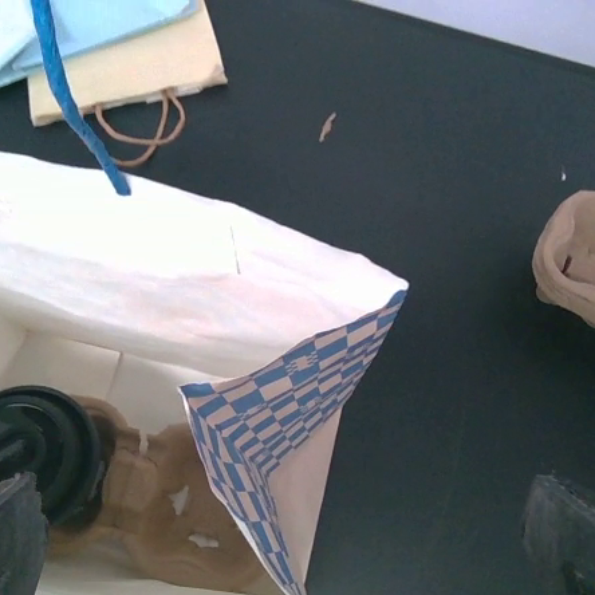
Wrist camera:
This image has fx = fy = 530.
State whether the round black lid appears to the left or right of the gripper in the photo.
left
Which horizontal direction must the blue-checked paper bag at (x=3, y=271) itself travel to be centred in the picture?
right
The blue-checked paper bag at (x=3, y=271) won't move. To reach it, does the round black lid go up or down in the image?
up
